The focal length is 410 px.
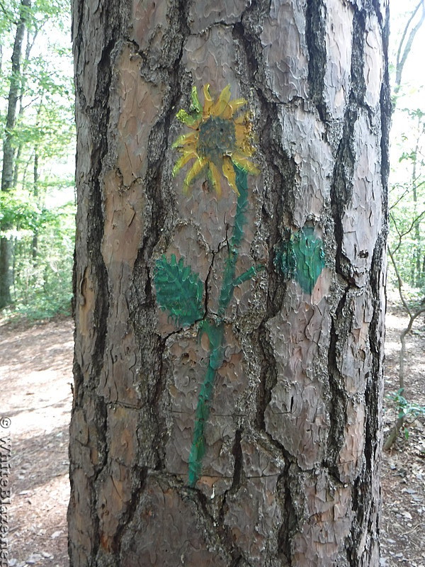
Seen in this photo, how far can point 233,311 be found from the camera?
853mm

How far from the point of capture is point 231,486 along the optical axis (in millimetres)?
870

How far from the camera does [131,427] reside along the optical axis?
0.92m

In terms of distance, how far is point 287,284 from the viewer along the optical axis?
0.86 meters

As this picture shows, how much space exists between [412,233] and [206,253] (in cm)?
1269

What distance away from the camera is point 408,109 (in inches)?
171

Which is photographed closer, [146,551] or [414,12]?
[146,551]

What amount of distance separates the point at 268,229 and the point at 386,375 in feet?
15.7

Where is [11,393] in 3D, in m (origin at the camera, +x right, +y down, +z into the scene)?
(-2.62, 1.44, 5.36)

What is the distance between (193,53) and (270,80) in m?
0.17

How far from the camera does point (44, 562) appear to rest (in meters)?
2.03

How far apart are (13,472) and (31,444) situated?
0.57 meters

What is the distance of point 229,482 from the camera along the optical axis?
0.87m

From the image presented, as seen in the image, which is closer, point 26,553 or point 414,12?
point 26,553

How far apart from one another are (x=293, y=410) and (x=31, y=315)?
10004mm

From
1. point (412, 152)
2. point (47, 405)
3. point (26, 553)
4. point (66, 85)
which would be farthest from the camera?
point (66, 85)

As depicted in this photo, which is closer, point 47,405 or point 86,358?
point 86,358

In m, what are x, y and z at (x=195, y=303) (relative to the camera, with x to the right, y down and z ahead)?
(-0.04, 0.04, 0.87)

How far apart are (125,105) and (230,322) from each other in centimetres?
52

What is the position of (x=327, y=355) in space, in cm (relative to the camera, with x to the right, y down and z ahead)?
(25, 16, 91)

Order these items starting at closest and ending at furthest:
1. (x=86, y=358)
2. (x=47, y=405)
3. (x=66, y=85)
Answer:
1. (x=86, y=358)
2. (x=47, y=405)
3. (x=66, y=85)

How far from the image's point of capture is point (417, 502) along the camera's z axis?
262 centimetres

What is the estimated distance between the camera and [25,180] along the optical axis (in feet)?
56.6
